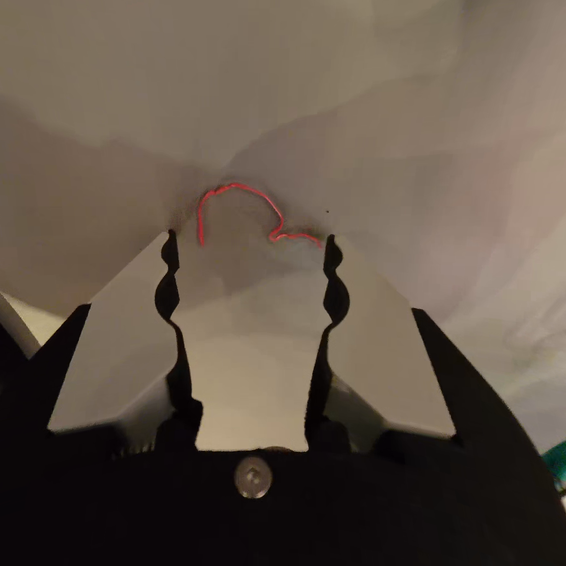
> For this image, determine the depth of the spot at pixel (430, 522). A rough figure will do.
I'd say 5 cm.
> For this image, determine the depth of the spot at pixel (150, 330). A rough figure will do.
I'd say 8 cm.
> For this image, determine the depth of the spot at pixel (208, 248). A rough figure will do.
I'd say 15 cm.
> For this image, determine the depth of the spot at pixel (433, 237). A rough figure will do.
I'd say 17 cm.
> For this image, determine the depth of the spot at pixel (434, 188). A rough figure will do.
I'd say 16 cm.
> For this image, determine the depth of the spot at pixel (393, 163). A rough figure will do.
I'd say 15 cm.
